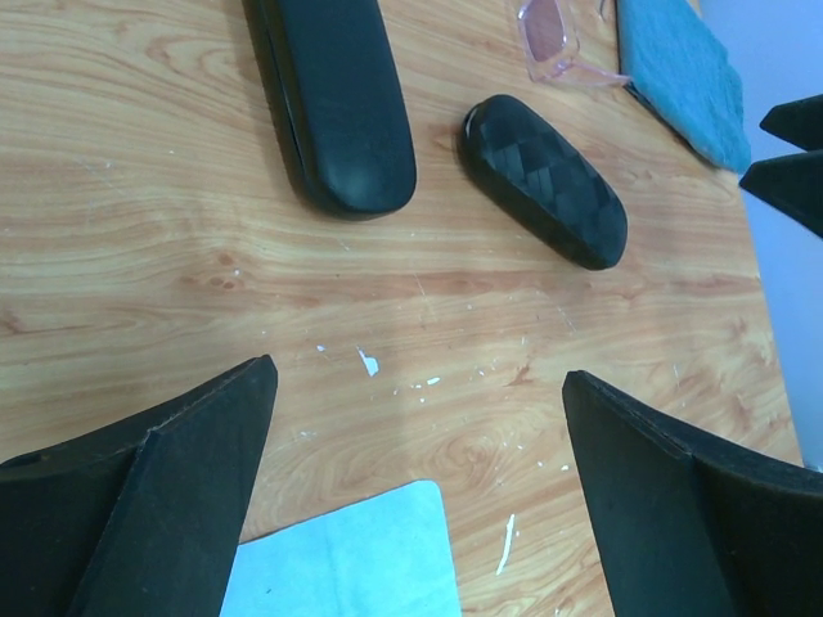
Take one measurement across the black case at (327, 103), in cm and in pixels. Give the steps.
Physical size ≈ 6.5 cm
Opposite edges: (274, 117), (399, 86)
Size in the image = √((399 - 274)² + (117 - 86)²) = 129 px
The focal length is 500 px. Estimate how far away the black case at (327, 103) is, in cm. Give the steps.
Depth = focal length · physical size / size in the image = 500 · 6.5 / 129 = 25.2 cm
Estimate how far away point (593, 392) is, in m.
0.124
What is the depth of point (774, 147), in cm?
66.1
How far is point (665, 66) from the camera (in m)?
0.527
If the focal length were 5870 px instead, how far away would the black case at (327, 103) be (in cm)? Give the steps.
Depth = focal length · physical size / size in the image = 5870 · 6.5 / 129 = 295.8 cm
